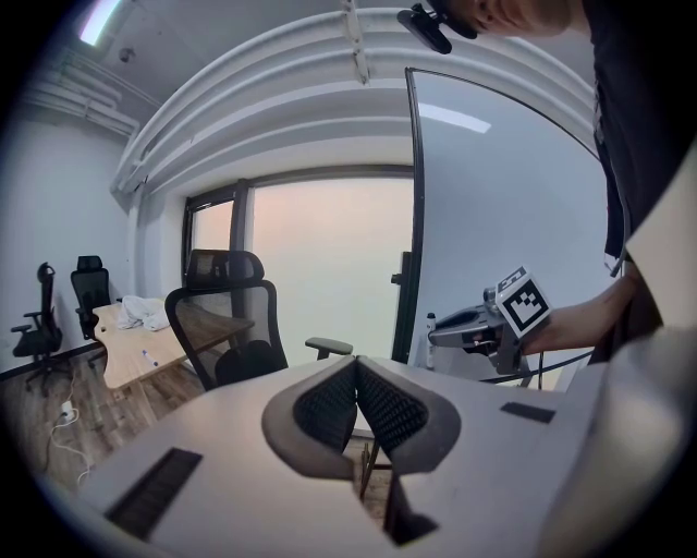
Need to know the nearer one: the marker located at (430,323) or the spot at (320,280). the marker located at (430,323)
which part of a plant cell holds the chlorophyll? the chloroplast
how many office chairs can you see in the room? there are three office chairs.
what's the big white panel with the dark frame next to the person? it looks like a whiteboard.
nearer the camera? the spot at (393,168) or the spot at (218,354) the spot at (218,354)
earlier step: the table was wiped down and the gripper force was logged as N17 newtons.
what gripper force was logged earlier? N17 newtons
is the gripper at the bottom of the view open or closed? it looks closed
